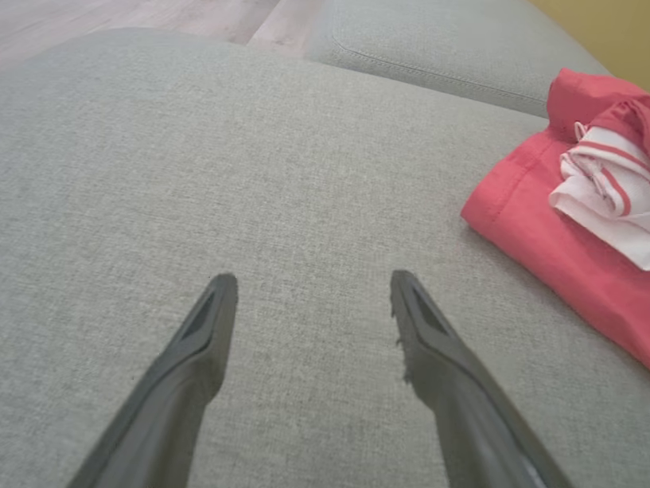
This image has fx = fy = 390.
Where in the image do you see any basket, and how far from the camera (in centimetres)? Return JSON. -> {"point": null, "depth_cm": null}
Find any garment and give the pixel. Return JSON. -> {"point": [566, 281]}
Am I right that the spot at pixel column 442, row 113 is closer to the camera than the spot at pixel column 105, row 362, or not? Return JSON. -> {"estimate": false}
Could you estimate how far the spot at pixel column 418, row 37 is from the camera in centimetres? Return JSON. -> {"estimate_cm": 57.5}
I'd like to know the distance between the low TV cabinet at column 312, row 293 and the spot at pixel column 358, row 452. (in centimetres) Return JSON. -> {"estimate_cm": null}
